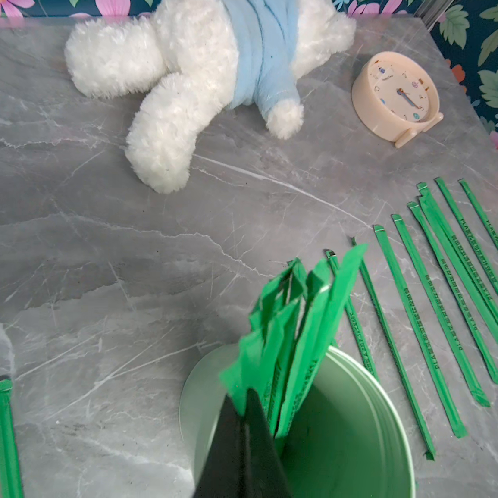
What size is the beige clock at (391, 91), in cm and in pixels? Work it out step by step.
Real size ≈ 12.4 cm
Endpoints: (370, 58), (417, 133)
Apparent size = √((417 − 370)² + (133 − 58)²) = 89 px
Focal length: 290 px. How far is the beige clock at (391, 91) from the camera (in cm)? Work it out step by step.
Depth = focal length × real size / apparent size = 290 × 12.4 / 89 = 40.4 cm
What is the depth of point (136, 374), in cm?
25.5
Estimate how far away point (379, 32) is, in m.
0.52
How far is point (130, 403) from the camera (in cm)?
24.7
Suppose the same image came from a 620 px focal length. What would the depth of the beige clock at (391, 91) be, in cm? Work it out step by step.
Depth = focal length × real size / apparent size = 620 × 12.4 / 89 = 86.4 cm
